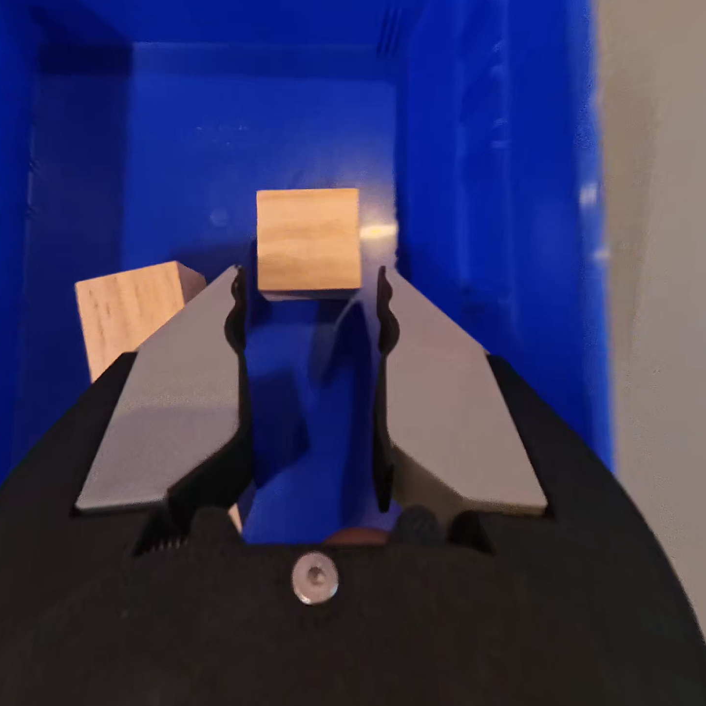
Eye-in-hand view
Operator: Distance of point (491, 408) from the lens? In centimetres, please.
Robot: 8.4
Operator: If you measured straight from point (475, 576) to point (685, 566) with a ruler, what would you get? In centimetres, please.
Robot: 21.3
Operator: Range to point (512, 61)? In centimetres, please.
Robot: 10.7
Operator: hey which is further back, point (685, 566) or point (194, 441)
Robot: point (685, 566)
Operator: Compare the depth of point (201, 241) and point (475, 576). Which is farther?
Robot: point (201, 241)
